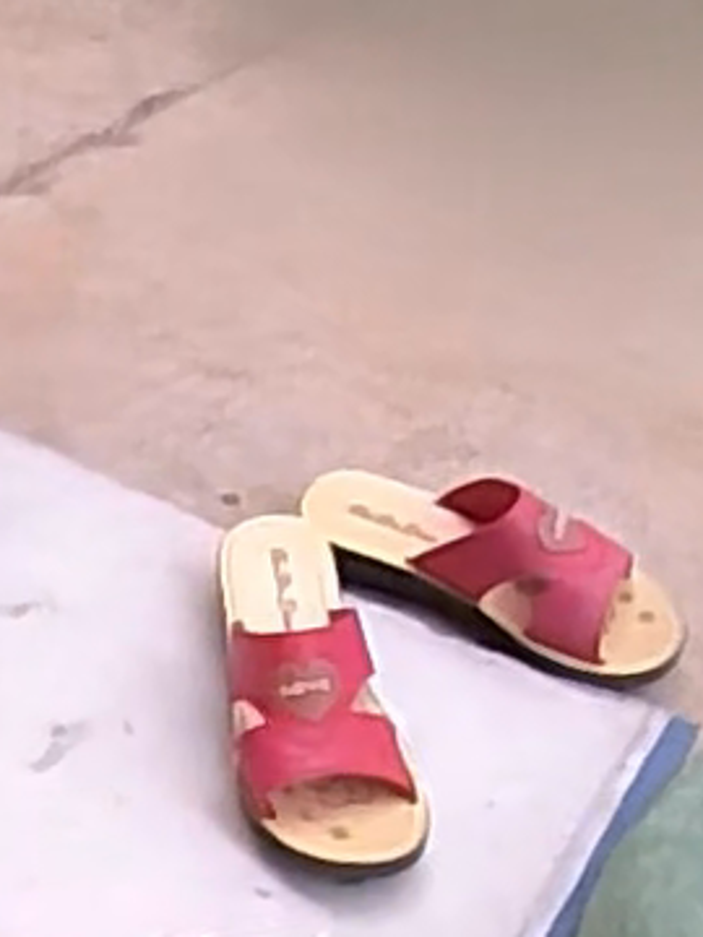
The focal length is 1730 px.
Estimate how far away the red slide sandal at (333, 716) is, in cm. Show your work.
Endpoints: (236, 524), (363, 869)
Physical span ~ 19.5 cm
Apparent span = sqrt((363 - 236)**2 + (869 - 524)**2) = 368 px
Depth = focal length * physical span / apparent span = 1730 * 19.5 / 368 = 91.7 cm
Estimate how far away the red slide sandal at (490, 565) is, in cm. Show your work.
Endpoints: (311, 483), (684, 645)
Physical span ~ 23.3 cm
Apparent span = sqrt((684 - 311)**2 + (645 - 483)**2) = 407 px
Depth = focal length * physical span / apparent span = 1730 * 23.3 / 407 = 99.0 cm
